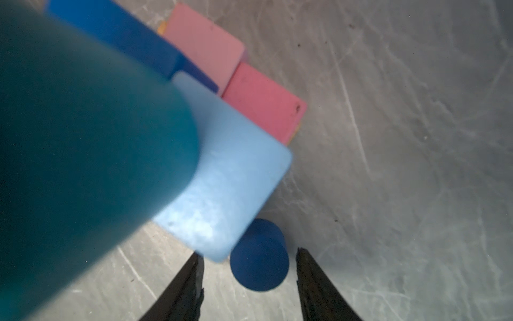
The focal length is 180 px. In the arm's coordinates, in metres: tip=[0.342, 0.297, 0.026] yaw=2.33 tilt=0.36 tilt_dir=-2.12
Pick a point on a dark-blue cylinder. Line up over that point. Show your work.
Dark-blue cylinder: at (259, 255)
Spot straight below the gripper: (248, 258)
Error right in the picture ~ 0.006 m
Error up in the picture ~ 0.004 m
Picture right, in the arm's axes = (cos(yaw), sin(yaw)) = (cos(2.33), sin(2.33)) = (-0.688, 0.725)
Picture up, in the arm's axes = (-sin(yaw), cos(yaw)) = (-0.725, -0.688)
Move = error right * picture right + error up * picture up = 0.006 * (-0.688, 0.725) + 0.004 * (-0.725, -0.688) = (-0.007, 0.002) m
Goal = tip + move = (0.342, 0.297) + (-0.007, 0.002) = (0.335, 0.299) m
Length of the move = sqrt((-0.007)**2 + 0.002**2) = 0.007 m
Lined up to begin with (within 0.02 m)? 0.007 < 0.02, so yes
